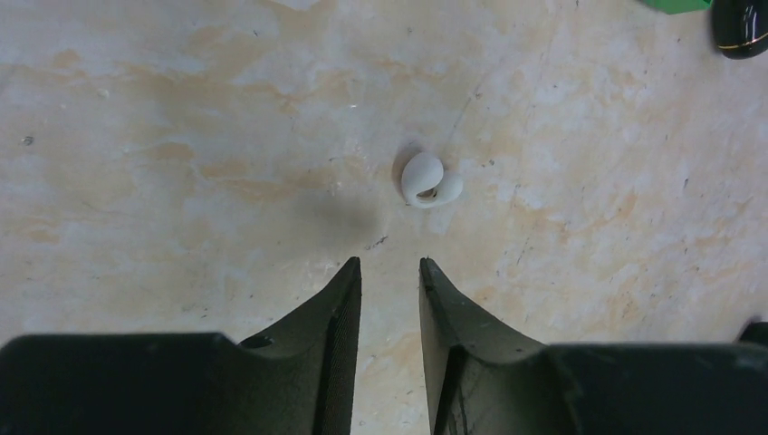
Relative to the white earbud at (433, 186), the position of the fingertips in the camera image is lower.
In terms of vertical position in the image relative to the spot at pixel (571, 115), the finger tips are further down.
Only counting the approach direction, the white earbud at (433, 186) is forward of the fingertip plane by 3.7 cm.
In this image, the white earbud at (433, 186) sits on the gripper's right.
